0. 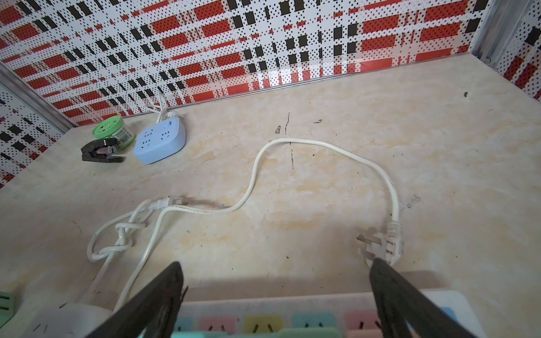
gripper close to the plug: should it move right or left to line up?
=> Right
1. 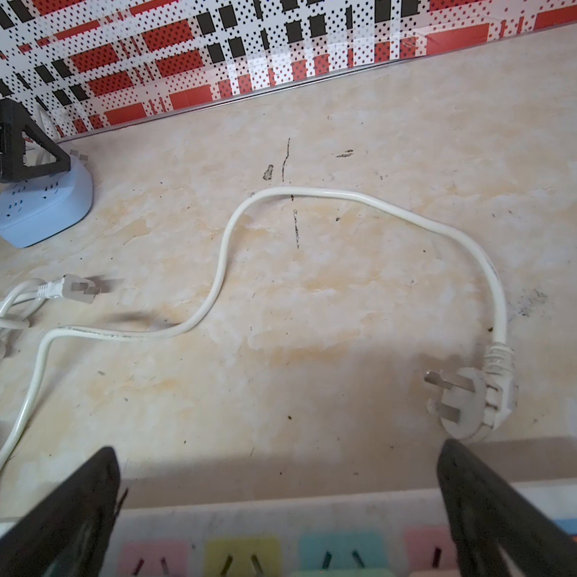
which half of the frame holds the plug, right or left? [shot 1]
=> Left
